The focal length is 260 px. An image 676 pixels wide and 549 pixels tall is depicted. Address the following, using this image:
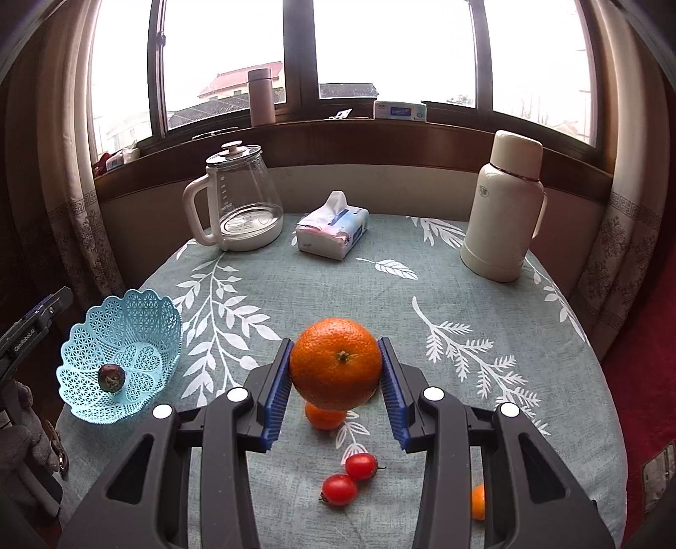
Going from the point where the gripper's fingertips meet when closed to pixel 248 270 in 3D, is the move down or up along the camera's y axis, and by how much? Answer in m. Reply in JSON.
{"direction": "up", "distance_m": 0.051}

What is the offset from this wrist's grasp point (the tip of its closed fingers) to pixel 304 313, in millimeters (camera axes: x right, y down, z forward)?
(-43, 11, 221)

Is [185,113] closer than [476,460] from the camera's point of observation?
No

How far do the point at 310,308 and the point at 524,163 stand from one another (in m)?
0.389

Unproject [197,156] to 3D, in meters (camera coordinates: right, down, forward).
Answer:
(-0.392, -0.346, 0.603)

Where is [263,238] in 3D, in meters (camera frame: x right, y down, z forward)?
(-0.142, -0.080, 0.495)

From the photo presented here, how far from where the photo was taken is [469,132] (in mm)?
504

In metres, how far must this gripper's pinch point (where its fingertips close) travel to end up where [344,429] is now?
0.145

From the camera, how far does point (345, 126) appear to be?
1.781 feet

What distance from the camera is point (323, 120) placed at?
1.778ft

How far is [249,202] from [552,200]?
0.828m

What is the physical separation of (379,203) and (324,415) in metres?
0.548

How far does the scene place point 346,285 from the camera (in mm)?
388

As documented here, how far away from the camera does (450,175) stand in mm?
576

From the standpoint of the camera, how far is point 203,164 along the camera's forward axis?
61.7cm

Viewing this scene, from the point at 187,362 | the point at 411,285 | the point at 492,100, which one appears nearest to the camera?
the point at 187,362

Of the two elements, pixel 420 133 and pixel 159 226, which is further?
pixel 159 226

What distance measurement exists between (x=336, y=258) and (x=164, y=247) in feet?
2.308

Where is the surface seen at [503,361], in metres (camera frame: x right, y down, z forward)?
(0.210, 0.103, 0.265)

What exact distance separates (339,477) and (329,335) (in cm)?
15.9

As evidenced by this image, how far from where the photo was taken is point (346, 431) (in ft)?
0.728

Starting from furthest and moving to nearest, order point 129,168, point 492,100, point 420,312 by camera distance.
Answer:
1. point 129,168
2. point 492,100
3. point 420,312

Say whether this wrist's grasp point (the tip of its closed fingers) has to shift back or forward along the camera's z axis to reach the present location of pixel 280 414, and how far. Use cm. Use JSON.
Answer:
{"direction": "back", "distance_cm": 5.0}

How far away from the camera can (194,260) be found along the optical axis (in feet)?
1.520

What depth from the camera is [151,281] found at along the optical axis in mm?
406

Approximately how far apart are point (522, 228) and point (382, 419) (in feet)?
1.147

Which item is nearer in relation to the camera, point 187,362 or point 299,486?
point 299,486
